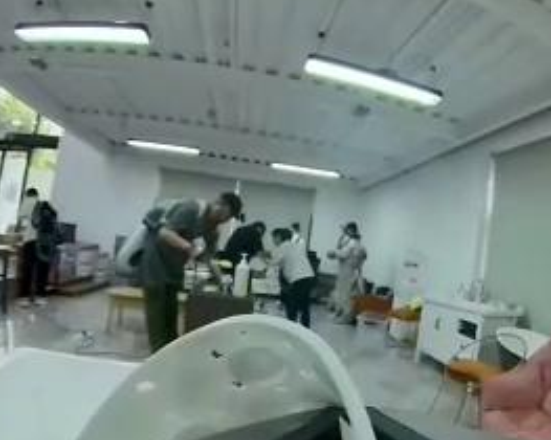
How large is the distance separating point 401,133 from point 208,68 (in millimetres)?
2630

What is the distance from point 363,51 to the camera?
2.574 m

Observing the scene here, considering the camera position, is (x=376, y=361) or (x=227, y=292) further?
(x=376, y=361)

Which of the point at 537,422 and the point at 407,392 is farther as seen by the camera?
the point at 407,392

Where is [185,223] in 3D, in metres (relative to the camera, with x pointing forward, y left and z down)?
(2.458, 0.689, 0.020)

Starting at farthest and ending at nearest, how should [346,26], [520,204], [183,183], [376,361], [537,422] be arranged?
1. [183,183]
2. [376,361]
3. [520,204]
4. [346,26]
5. [537,422]

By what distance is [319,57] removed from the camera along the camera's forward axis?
2302mm

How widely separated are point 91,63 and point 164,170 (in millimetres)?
2498

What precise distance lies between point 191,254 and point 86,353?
1546 millimetres

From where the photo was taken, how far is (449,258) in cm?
353.4

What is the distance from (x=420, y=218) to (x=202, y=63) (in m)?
3.493

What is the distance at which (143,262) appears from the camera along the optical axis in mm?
2580

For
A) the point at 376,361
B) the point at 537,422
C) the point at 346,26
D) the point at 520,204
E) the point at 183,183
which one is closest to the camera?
the point at 537,422

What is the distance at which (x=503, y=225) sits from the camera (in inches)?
111.48

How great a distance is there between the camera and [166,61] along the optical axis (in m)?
3.176

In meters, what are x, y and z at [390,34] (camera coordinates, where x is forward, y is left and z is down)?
(2.258, -0.857, -1.516)

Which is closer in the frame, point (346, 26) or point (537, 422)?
point (537, 422)

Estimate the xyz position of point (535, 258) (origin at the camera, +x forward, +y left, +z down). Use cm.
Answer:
(235.2, -243.7, 33.7)

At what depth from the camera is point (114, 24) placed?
2.177m

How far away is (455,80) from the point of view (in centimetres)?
262.5

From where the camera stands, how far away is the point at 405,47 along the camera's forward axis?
210.0 centimetres

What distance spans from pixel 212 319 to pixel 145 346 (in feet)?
4.715

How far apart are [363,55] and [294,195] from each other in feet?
10.381
